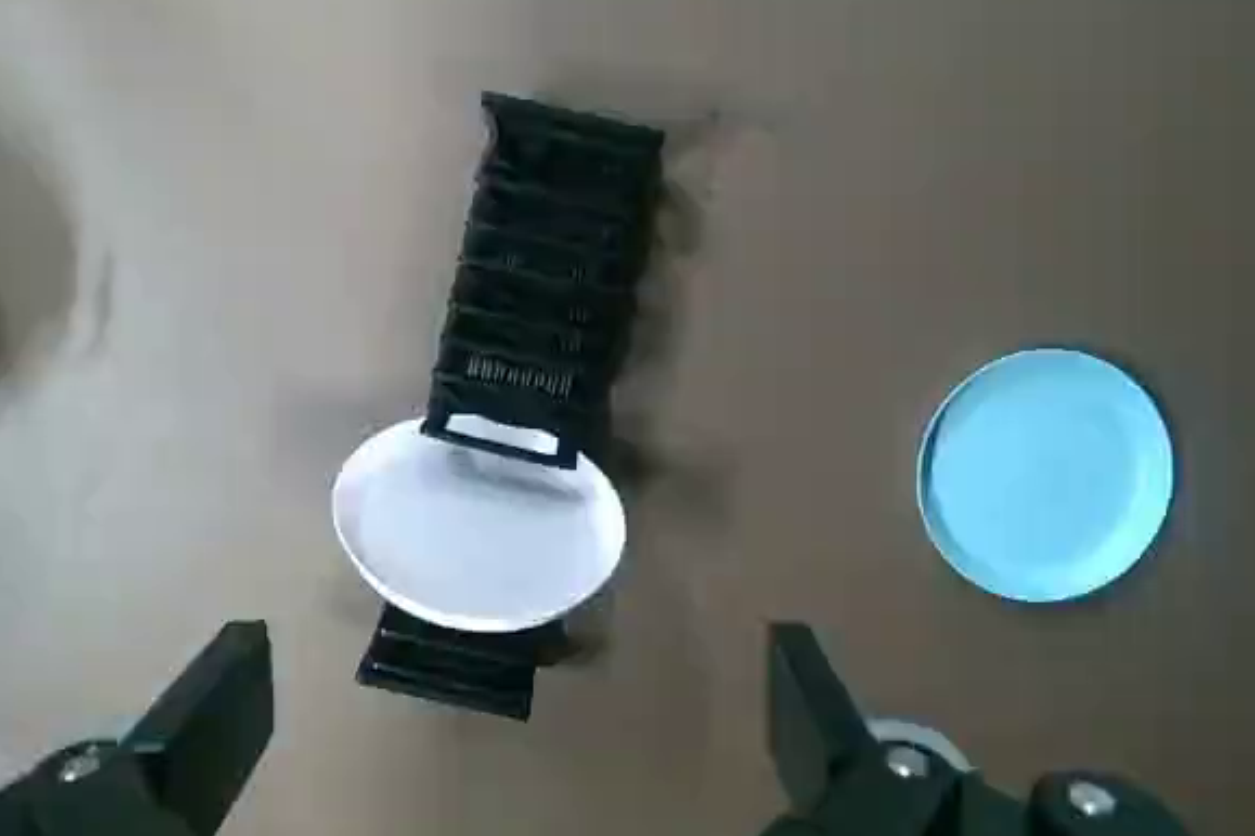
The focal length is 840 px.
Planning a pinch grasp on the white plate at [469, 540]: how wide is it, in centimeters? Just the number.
17.7
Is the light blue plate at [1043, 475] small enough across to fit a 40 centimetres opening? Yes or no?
yes
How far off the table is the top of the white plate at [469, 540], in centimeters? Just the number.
16.0
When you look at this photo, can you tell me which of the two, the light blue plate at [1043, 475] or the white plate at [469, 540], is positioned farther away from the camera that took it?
light blue plate
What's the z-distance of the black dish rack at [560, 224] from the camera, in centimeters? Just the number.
57.7
